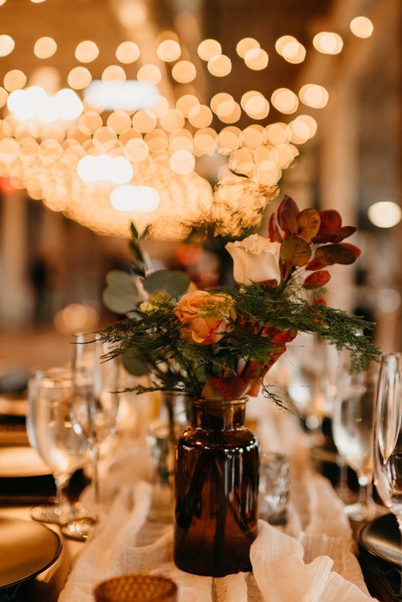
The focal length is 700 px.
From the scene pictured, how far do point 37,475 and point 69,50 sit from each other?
7075 millimetres

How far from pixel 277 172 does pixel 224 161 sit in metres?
8.36

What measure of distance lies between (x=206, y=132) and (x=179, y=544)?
8740mm

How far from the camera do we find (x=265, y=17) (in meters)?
6.79

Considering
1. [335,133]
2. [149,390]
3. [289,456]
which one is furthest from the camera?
[335,133]

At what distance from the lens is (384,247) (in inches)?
801

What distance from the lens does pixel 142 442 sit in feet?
5.55

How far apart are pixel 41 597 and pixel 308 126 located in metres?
8.19

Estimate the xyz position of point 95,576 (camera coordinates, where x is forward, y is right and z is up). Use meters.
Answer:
(0.89, -0.13, -0.35)

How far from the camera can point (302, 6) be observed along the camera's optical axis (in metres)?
6.57

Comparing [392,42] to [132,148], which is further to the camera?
[132,148]

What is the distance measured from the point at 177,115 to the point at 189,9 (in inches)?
77.7

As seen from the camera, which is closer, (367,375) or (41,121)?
(367,375)

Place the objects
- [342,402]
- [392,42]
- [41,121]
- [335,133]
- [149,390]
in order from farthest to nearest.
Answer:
1. [335,133]
2. [392,42]
3. [41,121]
4. [342,402]
5. [149,390]

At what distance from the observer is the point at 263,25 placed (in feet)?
23.0

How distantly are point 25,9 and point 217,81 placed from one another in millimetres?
3068

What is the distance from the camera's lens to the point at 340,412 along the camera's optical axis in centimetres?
122

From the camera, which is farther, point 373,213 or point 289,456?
point 373,213

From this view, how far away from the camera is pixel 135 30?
6484mm

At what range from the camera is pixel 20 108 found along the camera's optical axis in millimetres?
5399

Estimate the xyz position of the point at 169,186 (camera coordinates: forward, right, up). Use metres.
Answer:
(10.37, -0.46, 1.68)

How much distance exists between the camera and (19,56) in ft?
27.0

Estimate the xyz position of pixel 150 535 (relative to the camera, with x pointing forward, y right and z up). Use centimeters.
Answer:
(111, -8, -37)
